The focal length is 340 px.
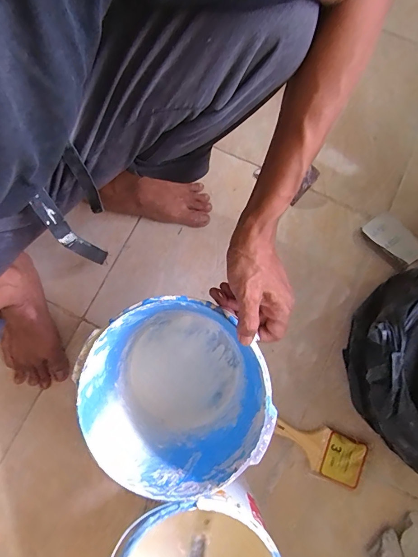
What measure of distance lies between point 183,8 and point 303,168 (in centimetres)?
16.6

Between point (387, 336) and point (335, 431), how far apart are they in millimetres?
232

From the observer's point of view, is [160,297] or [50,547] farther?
[50,547]

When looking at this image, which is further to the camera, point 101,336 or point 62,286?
point 62,286

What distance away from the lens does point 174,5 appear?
242 millimetres

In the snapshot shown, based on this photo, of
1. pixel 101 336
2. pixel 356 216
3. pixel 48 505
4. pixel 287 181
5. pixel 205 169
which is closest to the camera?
pixel 287 181

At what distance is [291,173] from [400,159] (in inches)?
17.08

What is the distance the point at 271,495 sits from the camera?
20.84 inches

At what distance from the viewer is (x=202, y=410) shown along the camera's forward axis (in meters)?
0.56

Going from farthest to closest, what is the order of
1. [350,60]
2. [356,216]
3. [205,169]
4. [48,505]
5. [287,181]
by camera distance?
[356,216], [48,505], [205,169], [287,181], [350,60]

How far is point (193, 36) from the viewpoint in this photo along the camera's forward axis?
265mm

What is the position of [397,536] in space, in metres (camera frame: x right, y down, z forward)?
(0.272, 0.374, 0.513)

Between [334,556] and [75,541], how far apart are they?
38.3 cm

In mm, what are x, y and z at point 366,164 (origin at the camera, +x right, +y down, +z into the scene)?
(303, -221, 655)

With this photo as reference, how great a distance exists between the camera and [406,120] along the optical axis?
659 millimetres

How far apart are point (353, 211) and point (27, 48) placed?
1.808 ft

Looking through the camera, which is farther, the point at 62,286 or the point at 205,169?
the point at 62,286

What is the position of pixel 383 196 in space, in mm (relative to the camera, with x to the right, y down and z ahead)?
(325, -153, 637)

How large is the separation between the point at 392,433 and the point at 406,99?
0.60 m

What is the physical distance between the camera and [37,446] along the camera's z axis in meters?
0.54

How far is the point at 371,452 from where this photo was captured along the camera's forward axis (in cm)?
53.6

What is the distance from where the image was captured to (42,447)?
0.54 m

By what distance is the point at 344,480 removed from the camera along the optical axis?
526 millimetres
